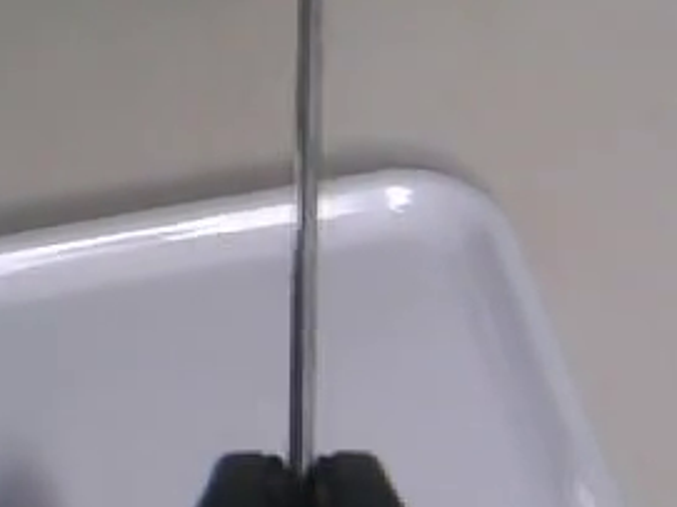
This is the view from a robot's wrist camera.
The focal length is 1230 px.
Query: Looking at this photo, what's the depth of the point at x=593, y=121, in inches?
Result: The camera is 15.8 inches from the point at x=593, y=121.
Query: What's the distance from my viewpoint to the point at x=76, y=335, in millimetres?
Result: 345 millimetres, roughly.
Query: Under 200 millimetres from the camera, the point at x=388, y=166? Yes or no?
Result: No
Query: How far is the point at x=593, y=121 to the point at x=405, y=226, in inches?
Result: ~3.1 inches
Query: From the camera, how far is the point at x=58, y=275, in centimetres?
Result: Estimated at 35.4 centimetres.
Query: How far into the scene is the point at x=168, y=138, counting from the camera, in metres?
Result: It's roughly 0.397 metres from the lens.
